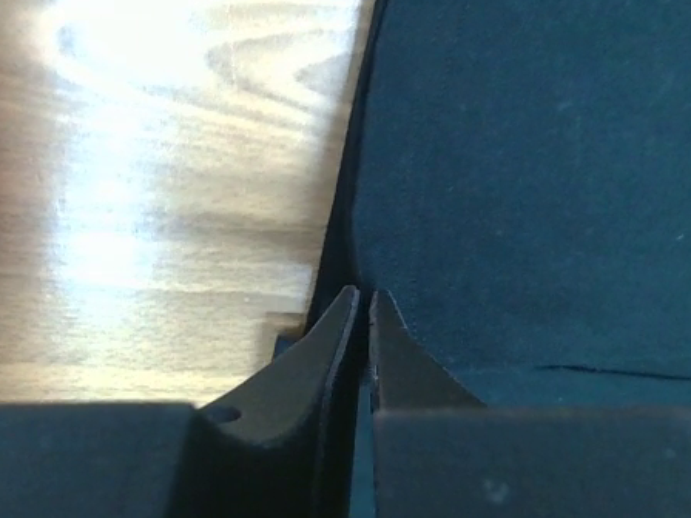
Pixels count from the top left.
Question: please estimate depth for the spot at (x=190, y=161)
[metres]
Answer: 0.162m

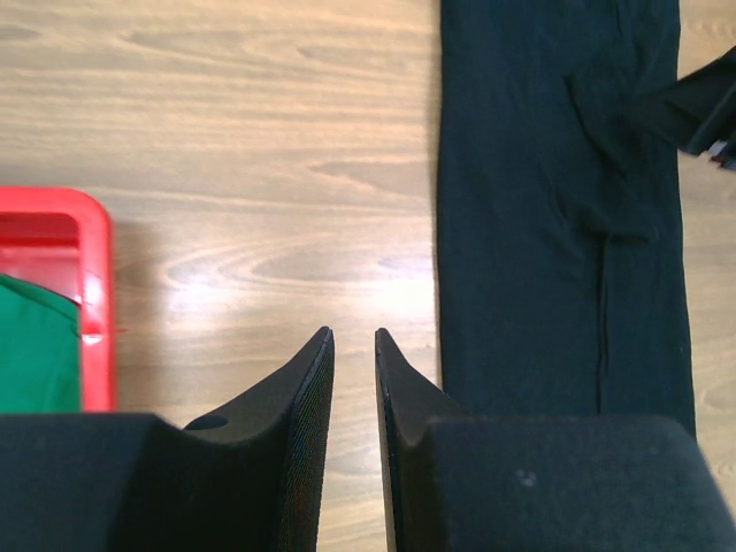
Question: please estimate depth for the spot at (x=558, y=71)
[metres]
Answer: 0.404m

